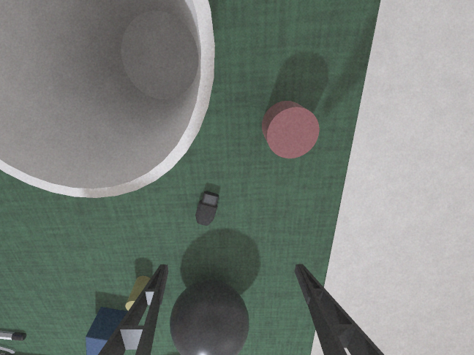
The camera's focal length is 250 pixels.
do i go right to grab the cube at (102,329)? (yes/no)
No.
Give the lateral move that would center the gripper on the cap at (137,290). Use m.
0.078 meters to the left.
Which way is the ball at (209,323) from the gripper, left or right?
Left.
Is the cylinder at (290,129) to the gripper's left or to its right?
Right.
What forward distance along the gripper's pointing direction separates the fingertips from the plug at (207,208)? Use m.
Roughly 0.062 meters.
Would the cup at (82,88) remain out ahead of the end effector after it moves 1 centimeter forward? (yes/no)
Yes.
